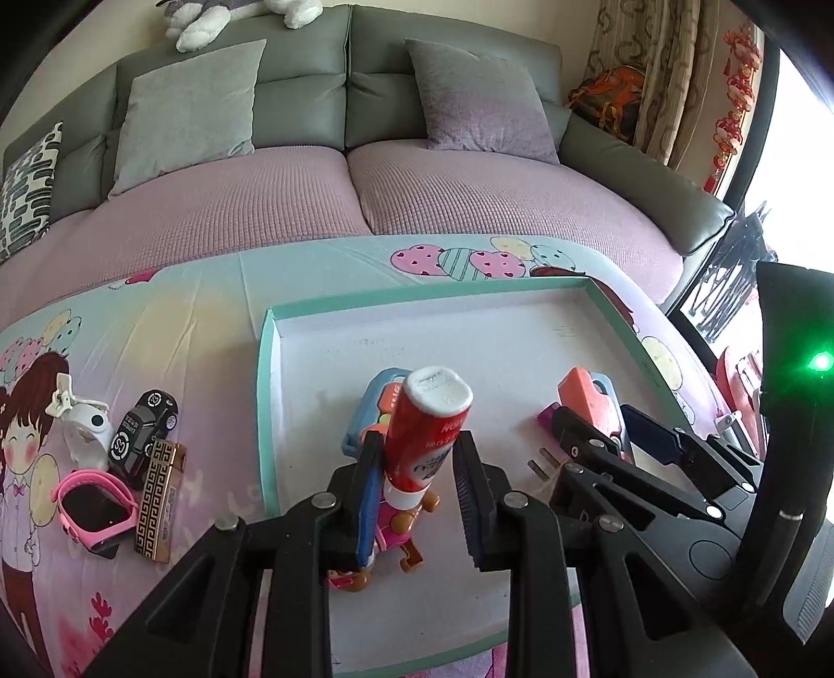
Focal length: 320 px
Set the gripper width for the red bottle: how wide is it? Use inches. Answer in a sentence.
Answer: To grasp the red bottle, the gripper must open about 0.8 inches.
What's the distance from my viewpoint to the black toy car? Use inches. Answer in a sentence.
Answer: Along the camera's viewing axis, the black toy car is 6.1 inches out.
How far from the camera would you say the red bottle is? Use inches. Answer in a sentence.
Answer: The red bottle is at a depth of 3.5 inches.
